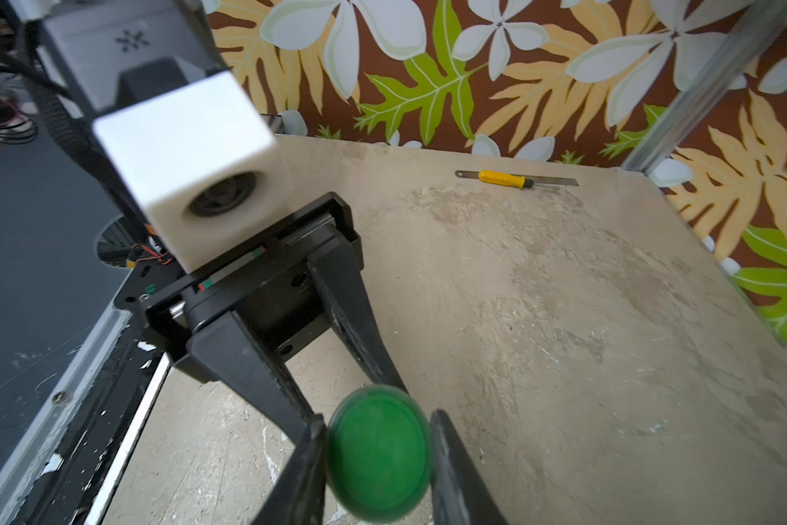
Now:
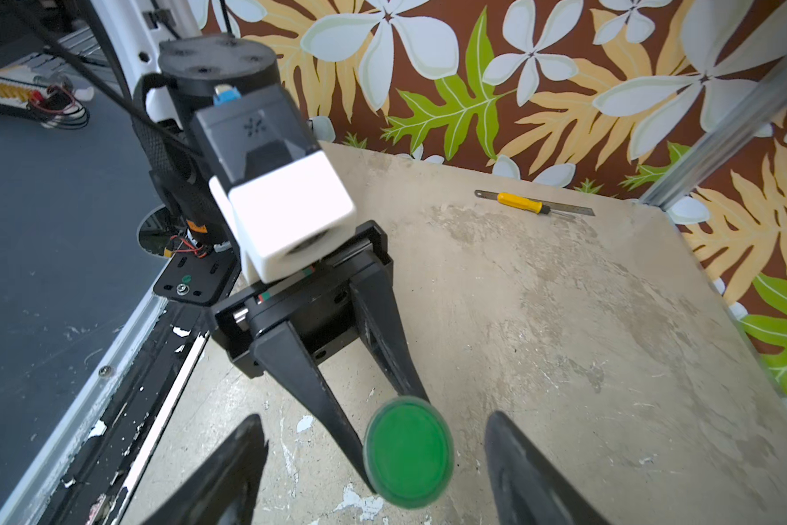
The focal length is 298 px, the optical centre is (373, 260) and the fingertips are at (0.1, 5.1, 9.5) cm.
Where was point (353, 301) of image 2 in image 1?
[315, 284]
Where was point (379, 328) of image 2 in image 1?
[342, 310]
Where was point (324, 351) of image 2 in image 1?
[291, 345]
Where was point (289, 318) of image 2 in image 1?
[235, 306]
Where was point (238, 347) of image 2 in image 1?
[180, 348]
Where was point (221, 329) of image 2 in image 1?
[153, 327]
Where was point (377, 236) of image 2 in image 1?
[338, 209]
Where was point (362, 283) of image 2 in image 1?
[321, 261]
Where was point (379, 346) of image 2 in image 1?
[346, 331]
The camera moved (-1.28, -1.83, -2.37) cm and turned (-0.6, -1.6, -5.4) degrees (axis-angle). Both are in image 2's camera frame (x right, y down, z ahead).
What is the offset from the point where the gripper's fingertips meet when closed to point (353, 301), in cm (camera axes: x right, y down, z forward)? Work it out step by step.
In image 1: (315, 284)
Lens distortion: small
Without the rotation = (315, 284) rotated by (0.6, 1.6, 5.4) degrees = (322, 276)
Shift in x = 322 - 353 = -31 px
Pixels from centre = 322 - 373 = -51 px
Depth = (focal length * move right - pixels from centre * move ahead) / shift = (298 * (-1.28) - (-51) * (-2.37)) / (-31) = (-381.44 - 120.87) / (-31) = -502.31 / (-31) = 16.2 cm
Right of the camera = (x - centre x) * depth / focal length = (353 - 373) * 16.2 / 298 = -1.1 cm
Down from the camera = (y - centre y) * depth / focal length = (301 - 260) * 16.2 / 298 = 2.2 cm
From the fingertips = (right, down, depth) - fingertips = (-1.1, 2.2, 16.2) - (0.1, 5.1, 9.5) = (-1.2, -2.9, 6.7) cm
Between the fingers? no
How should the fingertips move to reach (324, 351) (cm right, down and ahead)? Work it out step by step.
In image 1: (291, 345)
Lens distortion: small
Without the rotation = (291, 345) rotated by (0.6, 1.6, 5.4) degrees = (293, 333)
Shift in x = 293 - 324 = -31 px
Pixels from centre = 293 - 373 = -80 px
Depth = (focal length * move right - pixels from centre * move ahead) / shift = (298 * (-1.28) - (-80) * (-2.37)) / (-31) = (-381.44 - 189.6) / (-31) = -571.04 / (-31) = 18.4 cm
Right of the camera ≈ -3.0 cm
Down from the camera ≈ 5.2 cm
From the fingertips = (right, down, depth) - fingertips = (-3.0, 5.2, 18.4) - (0.1, 5.1, 9.5) = (-3.1, 0.1, 8.9) cm
Between the fingers? no
